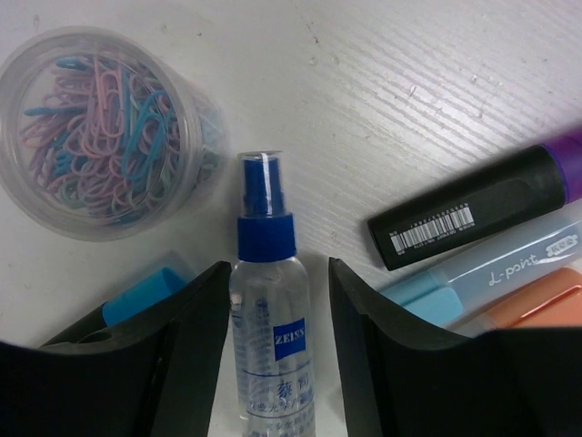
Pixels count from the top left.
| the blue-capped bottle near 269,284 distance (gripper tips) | 19 millimeters |
